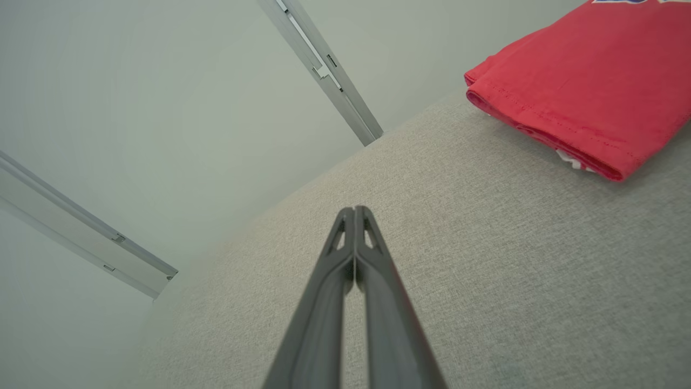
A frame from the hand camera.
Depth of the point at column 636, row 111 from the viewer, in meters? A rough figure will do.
Approx. 0.16 meters.
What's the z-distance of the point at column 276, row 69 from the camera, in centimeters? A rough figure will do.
Approx. 70 centimeters.
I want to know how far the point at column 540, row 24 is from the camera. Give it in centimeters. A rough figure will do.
Approx. 63 centimeters.
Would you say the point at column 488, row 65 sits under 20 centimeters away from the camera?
Nope.
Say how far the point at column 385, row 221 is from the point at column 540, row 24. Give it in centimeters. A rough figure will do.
Approx. 71 centimeters.
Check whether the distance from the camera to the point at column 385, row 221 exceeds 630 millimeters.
Nope.
